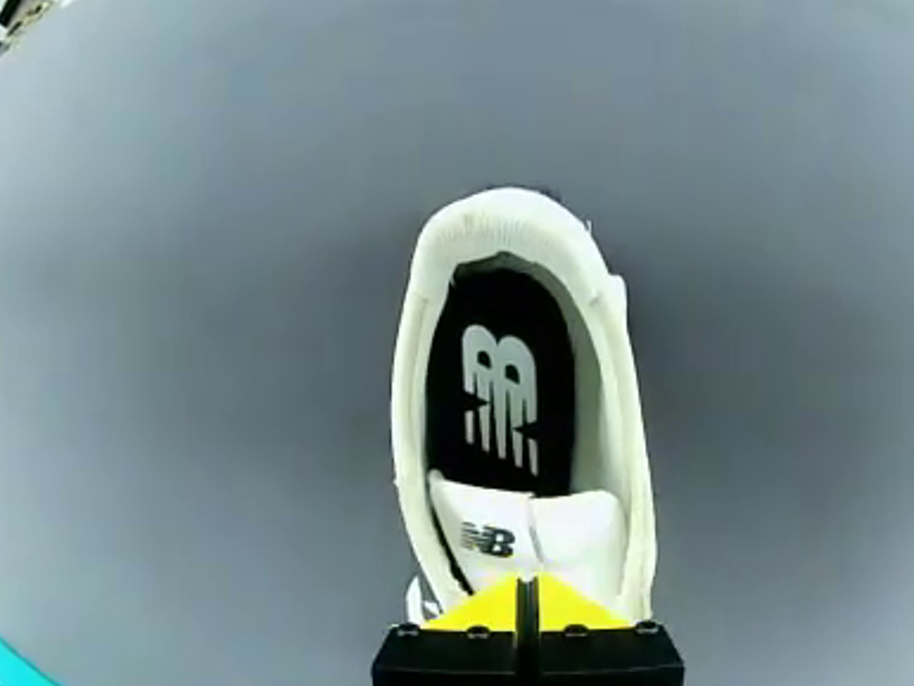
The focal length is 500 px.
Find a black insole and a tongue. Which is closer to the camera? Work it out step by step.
Black insole: pixel (499, 409), depth ~ 19.3 cm
Tongue: pixel (499, 532), depth ~ 13.3 cm
Comparison: 13.3 < 19.3
Closer: tongue
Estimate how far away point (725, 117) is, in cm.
22.7
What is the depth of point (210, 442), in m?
0.235
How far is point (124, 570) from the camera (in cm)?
23.8
